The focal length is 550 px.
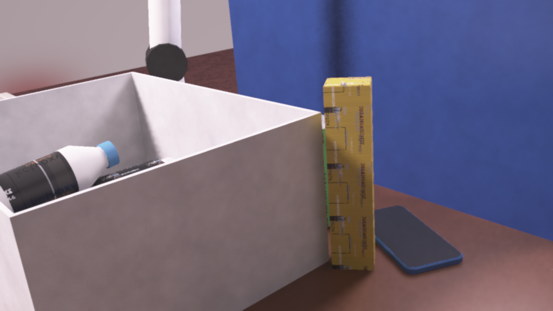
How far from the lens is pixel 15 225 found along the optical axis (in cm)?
37.7

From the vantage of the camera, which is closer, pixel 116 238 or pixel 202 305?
pixel 116 238

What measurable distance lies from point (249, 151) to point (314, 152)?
3.37 inches

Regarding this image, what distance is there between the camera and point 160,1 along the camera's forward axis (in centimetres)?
96.2

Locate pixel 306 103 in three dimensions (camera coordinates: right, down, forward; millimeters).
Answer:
(71, -123, 1318)

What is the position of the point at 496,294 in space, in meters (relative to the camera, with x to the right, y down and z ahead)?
(0.210, 0.133, 0.530)

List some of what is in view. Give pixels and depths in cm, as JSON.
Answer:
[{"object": "box", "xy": [350, 171], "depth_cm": 55.0}, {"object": "bottle", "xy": [55, 176], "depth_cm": 59.4}, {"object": "phone", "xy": [412, 241], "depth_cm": 61.9}]

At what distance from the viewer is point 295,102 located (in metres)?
1.348

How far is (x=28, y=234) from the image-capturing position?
1.259ft

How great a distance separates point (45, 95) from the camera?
0.760 meters

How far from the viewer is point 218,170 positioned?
1.582 ft

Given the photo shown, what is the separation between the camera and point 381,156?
118.3 centimetres

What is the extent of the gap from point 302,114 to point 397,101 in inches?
22.97

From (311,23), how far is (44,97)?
649 mm

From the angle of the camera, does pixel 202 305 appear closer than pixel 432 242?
Yes

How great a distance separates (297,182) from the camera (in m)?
0.552

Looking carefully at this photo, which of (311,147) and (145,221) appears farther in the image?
(311,147)

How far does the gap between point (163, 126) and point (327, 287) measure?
370 mm
